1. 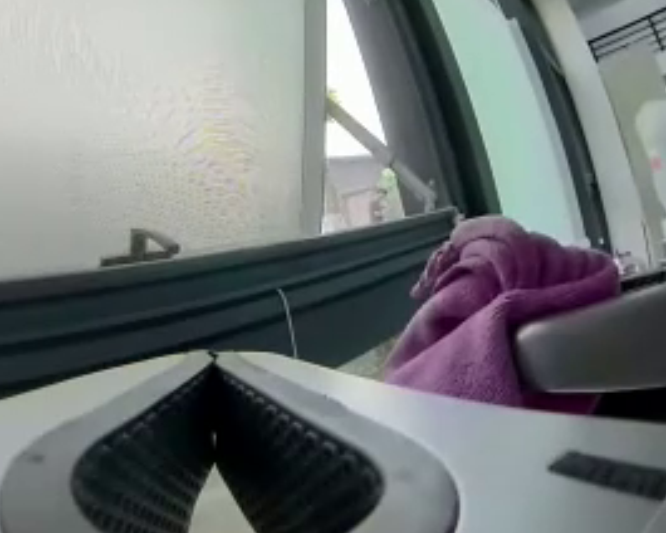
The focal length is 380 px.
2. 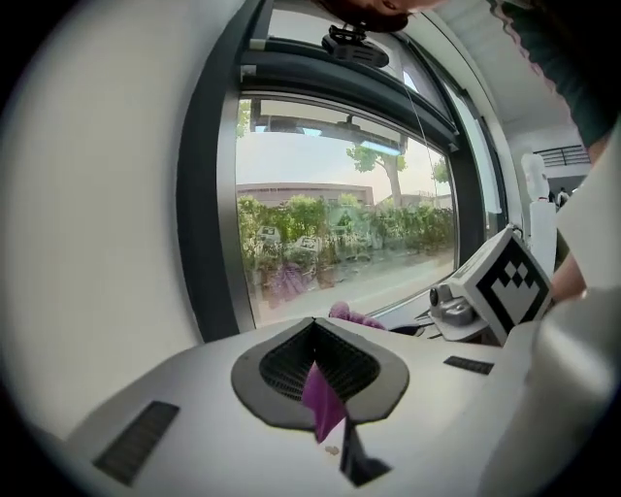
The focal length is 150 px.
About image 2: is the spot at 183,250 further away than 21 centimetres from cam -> No.
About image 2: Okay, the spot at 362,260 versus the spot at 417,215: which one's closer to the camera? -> The spot at 362,260.
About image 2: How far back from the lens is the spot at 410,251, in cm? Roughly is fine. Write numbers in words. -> Forty-three centimetres.
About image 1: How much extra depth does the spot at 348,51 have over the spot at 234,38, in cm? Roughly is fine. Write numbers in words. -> Fourteen centimetres.
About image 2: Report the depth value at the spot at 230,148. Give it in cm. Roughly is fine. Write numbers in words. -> Seventeen centimetres.
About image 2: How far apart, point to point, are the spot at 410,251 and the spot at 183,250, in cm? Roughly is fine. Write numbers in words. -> Fifty-five centimetres.
